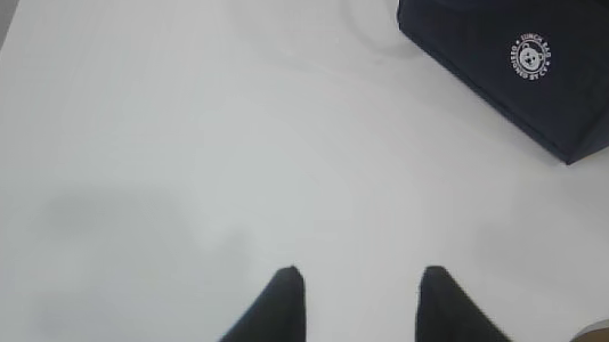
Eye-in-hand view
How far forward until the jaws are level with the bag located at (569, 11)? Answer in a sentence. The remaining forward travel before the fingers are even with the bag located at (569, 11) is 28.4 centimetres.
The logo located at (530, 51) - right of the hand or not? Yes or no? yes
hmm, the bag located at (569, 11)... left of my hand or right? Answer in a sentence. To grasp the bag located at (569, 11), the jaws have to slide right.
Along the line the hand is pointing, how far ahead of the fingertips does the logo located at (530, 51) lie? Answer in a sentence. The along-axis distance from the fingertips to the logo located at (530, 51) works out to 31.4 centimetres.
